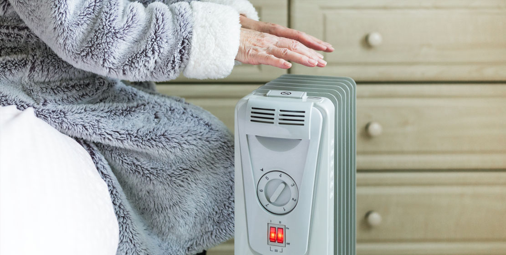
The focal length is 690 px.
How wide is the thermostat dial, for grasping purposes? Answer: 6.5 cm
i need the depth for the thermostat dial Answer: 98.8 cm
